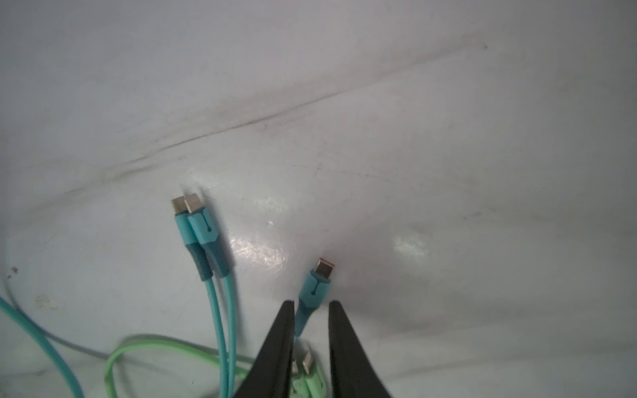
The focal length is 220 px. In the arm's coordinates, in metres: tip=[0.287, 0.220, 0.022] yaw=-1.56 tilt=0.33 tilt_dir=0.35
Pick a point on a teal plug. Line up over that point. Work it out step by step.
Teal plug: at (316, 285)
Where the gripper would land: (315, 302)
Error right in the image ≈ 0.001 m
Error up in the image ≈ 0.009 m
Image right, in the arm's axes = (cos(yaw), sin(yaw)) = (cos(-1.56), sin(-1.56)) = (0.011, -1.000)
Image up, in the arm's axes = (-sin(yaw), cos(yaw)) = (1.000, 0.011)
Move = error right · image right + error up · image up = 0.001 · (0.011, -1.000) + 0.009 · (1.000, 0.011) = (0.009, -0.001) m
Goal = tip + move = (0.287, 0.220) + (0.009, -0.001) = (0.296, 0.219) m
Length of the move = √(0.009² + (-0.001)²) = 0.009 m
Lined up before the move (within 0.02 m)? 0.009 < 0.02, so yes
